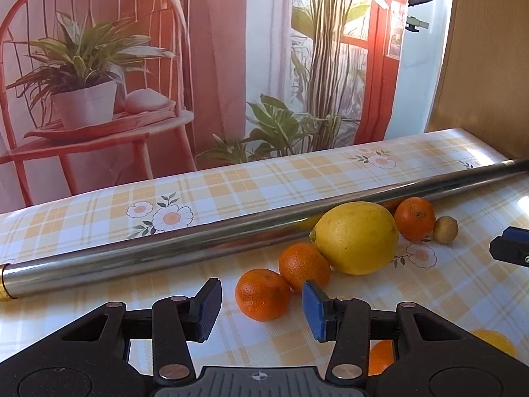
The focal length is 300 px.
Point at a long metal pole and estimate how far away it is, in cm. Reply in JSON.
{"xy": [164, 250], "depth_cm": 20.4}
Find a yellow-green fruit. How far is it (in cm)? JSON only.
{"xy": [356, 236], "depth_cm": 18.9}
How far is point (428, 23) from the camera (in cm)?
65.0
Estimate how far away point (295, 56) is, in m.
0.544
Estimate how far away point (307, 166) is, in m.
0.346
